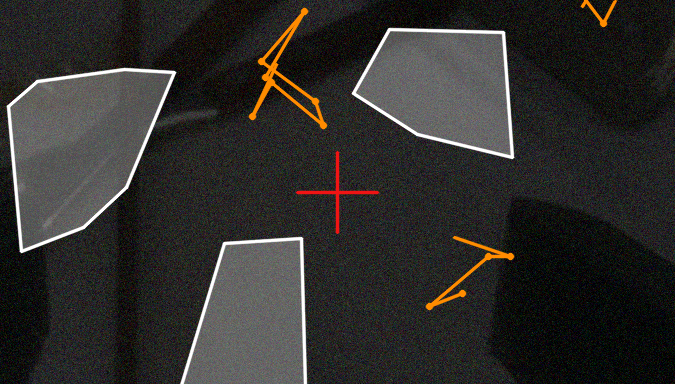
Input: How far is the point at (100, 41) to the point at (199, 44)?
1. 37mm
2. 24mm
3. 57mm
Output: 1
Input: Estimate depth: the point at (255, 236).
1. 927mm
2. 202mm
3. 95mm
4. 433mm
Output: 2
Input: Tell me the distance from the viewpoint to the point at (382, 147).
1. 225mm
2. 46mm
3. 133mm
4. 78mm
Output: 1
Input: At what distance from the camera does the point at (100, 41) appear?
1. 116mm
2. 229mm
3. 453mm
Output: 2
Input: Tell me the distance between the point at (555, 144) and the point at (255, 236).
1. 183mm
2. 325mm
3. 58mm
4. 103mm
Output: 4
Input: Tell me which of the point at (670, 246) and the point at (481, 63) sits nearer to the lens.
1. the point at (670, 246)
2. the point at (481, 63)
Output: 1
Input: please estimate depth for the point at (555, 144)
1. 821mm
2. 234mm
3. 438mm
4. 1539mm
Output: 2
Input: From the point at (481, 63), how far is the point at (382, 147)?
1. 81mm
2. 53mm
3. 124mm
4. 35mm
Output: 2
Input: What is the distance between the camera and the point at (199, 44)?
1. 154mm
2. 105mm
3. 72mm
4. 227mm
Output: 4
